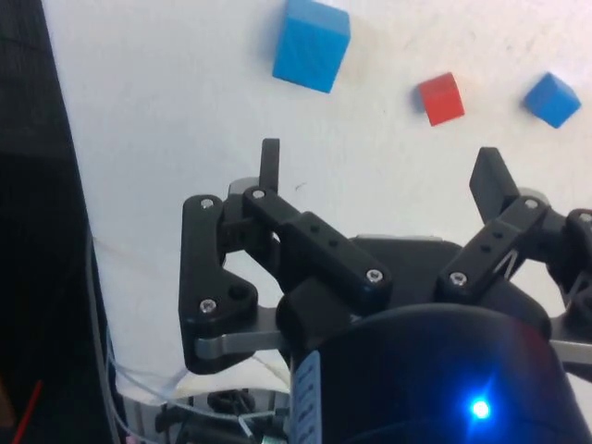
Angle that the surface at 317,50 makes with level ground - 2 degrees
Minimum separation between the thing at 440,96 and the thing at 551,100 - 5.7 cm
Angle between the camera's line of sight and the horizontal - 50 degrees
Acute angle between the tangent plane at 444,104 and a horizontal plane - 3 degrees
